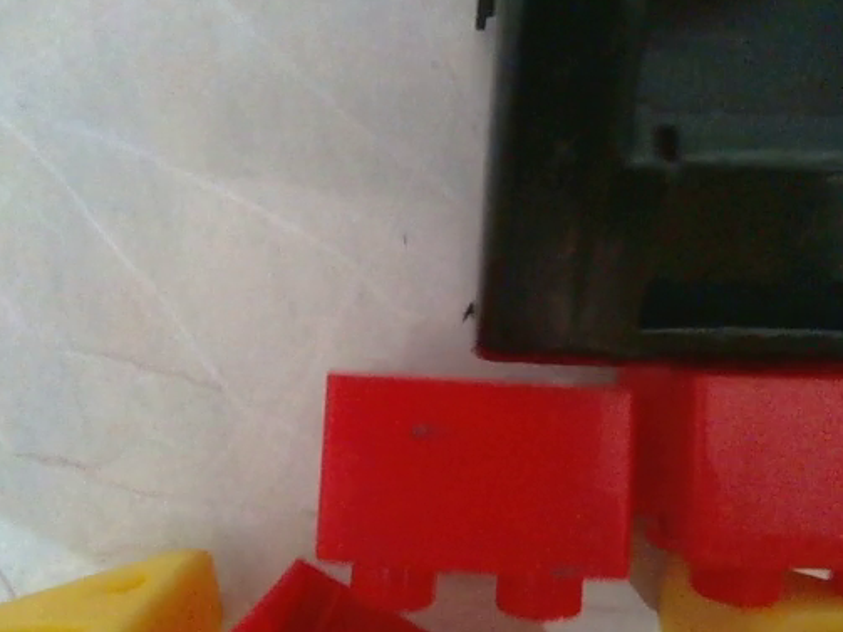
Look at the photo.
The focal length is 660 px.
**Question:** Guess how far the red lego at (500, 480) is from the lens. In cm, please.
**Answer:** approximately 6.5 cm

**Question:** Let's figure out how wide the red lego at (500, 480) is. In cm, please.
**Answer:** approximately 1.8 cm

